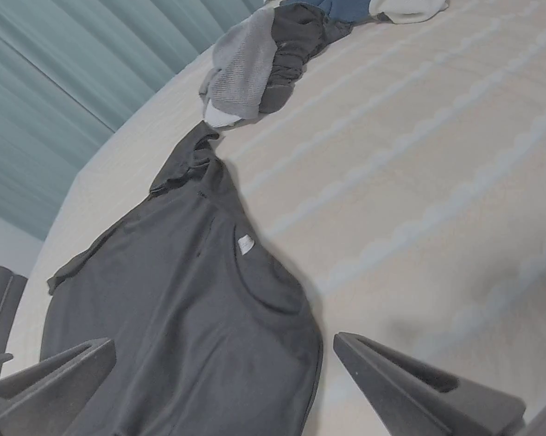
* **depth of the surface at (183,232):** 0.297 metres.
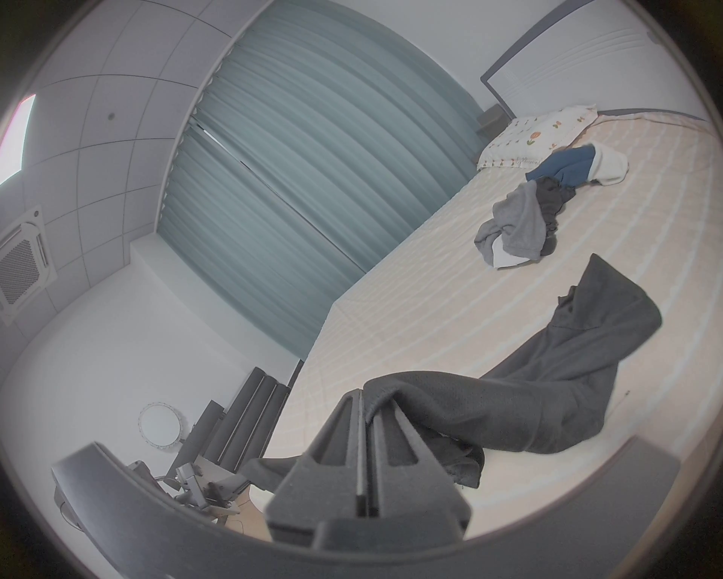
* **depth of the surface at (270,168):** 1.453 metres.
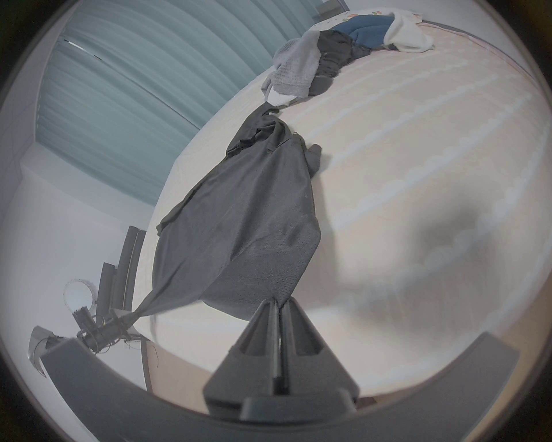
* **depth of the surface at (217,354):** 0.161 metres.
